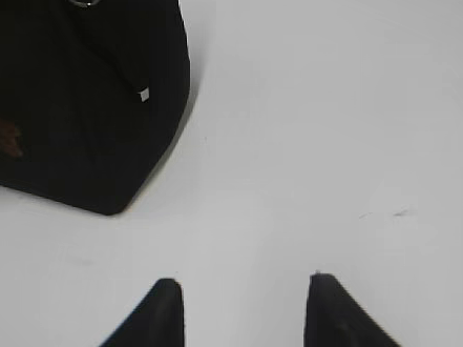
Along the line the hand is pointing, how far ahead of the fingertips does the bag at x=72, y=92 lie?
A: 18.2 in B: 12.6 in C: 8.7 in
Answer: C
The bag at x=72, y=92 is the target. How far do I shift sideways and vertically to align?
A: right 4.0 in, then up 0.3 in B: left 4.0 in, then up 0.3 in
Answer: B
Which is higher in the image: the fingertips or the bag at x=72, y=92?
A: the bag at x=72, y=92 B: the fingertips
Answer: A
